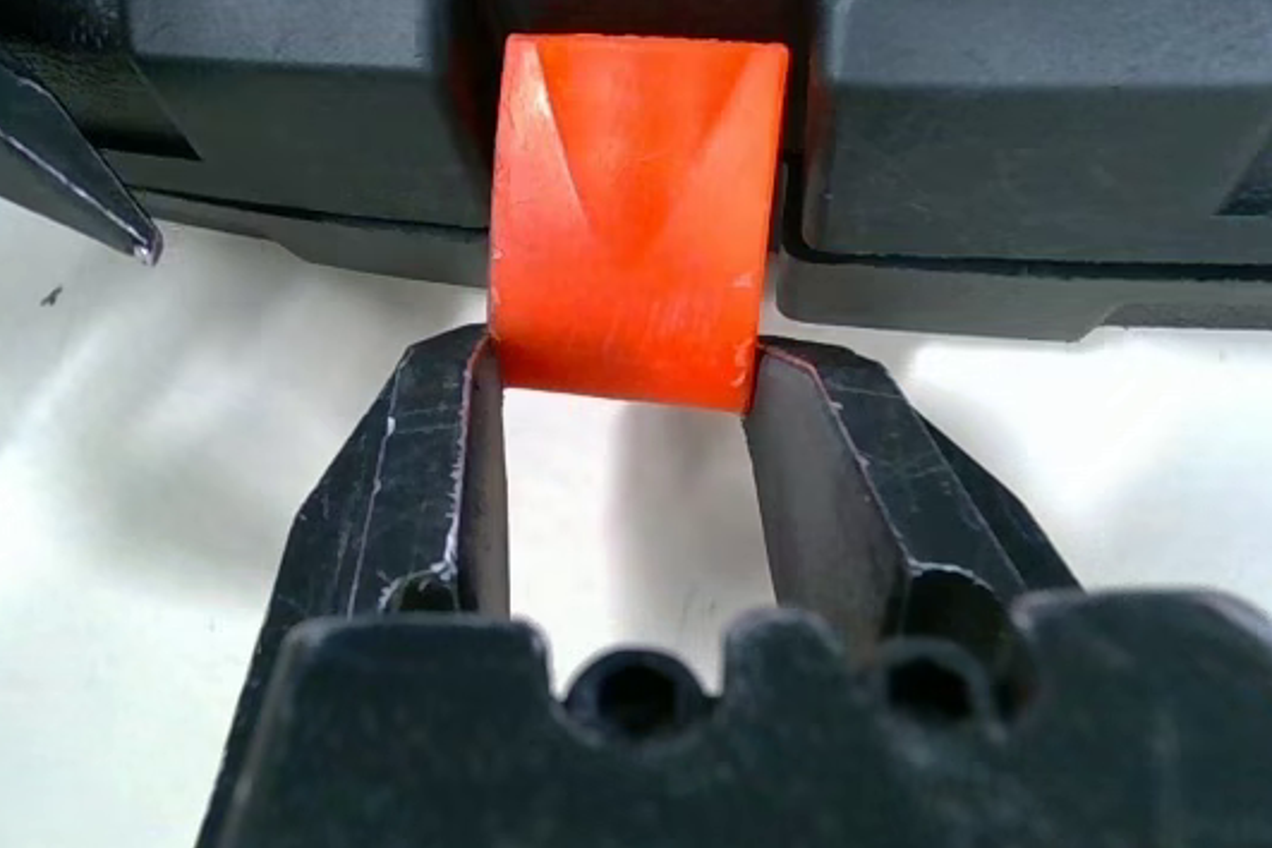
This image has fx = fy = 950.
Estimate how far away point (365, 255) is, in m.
0.140
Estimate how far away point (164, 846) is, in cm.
12.3
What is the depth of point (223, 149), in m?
0.113
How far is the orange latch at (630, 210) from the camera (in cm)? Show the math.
Actual size ~ 3.7 cm
Edge pixels: (613, 397), (647, 39)
Size in the image = sqrt((647 - 613)**2 + (397 - 39)**2) = 360 px
Distance from the camera = focal length * actual size / size in the image = 950 * 3.7 / 360 = 9.8 cm
